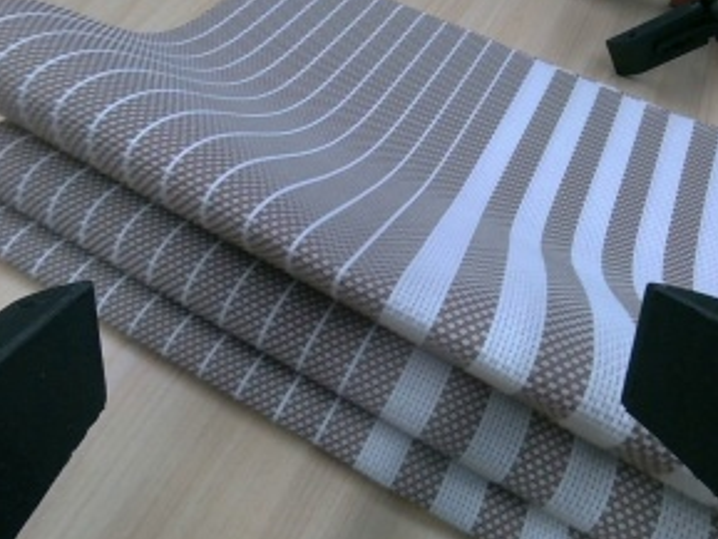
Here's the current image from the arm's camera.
If I'm looking through this camera, how far away is the spot at (157, 162)? Reply in plain English. -> The depth is 5.3 inches.
Which of the spot at (560, 435) or the spot at (694, 105) is the shorter distance from the camera? Reply in plain English. -> The spot at (560, 435) is in front.
Give the depth of the spot at (120, 190) relative to the camera. Reply in plain English. -> About 6.3 inches.
Tell me how far it is between the spot at (157, 162) and the spot at (560, 435). Reply in plain English. -> Around 4.8 inches.
I'd like the distance from the camera to the spot at (289, 478). Reply in plain English. -> Its depth is about 5.9 inches.
How far is it from the spot at (289, 478) over to the spot at (244, 190)? Reply in plain English. -> Somewhere around 3.2 inches.
Estimate the distance from the camera to the spot at (244, 190). Reply in plain English. -> 5.3 inches.
